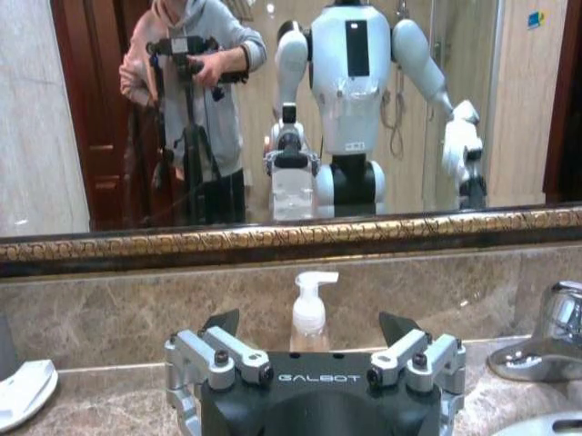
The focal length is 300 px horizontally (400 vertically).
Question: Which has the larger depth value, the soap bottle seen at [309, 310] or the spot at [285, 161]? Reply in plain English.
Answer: The spot at [285, 161] is further.

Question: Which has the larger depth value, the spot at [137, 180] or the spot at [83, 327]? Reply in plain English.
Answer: The spot at [137, 180] is further.

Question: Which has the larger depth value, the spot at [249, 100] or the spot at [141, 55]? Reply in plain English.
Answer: The spot at [249, 100] is further.

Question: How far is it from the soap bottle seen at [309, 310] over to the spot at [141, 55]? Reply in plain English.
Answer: approx 50.8 inches

